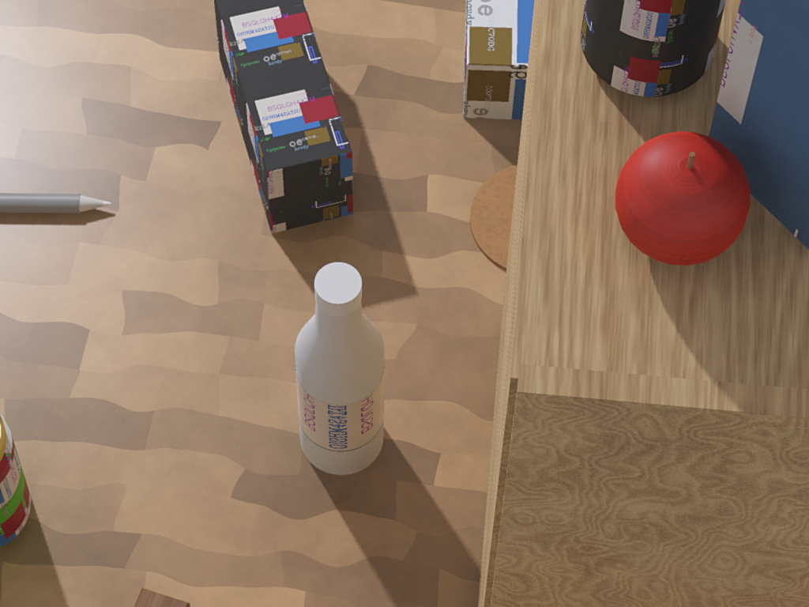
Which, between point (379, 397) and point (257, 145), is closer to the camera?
point (379, 397)

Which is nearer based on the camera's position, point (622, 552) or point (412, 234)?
point (622, 552)

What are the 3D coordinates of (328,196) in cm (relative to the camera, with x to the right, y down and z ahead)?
(-5.7, -7.9, 177.4)

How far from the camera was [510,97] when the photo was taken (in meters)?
1.822

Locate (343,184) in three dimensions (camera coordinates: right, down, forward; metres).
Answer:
(-0.045, -0.088, 1.765)

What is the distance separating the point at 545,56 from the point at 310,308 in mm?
643

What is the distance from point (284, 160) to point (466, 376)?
20.6 centimetres

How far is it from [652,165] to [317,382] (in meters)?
0.560

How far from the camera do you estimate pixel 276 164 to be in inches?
67.84

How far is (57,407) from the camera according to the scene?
5.671 feet

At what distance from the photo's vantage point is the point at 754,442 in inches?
42.97

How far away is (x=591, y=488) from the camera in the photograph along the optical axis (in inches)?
45.36

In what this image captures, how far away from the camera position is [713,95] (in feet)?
3.754

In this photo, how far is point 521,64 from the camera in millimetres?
1785

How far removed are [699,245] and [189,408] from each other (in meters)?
0.732

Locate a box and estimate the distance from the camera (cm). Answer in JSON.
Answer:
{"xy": [285, 111], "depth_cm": 174.5}

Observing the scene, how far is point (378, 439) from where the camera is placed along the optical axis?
1.689 m

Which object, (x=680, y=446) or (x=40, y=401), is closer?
(x=680, y=446)
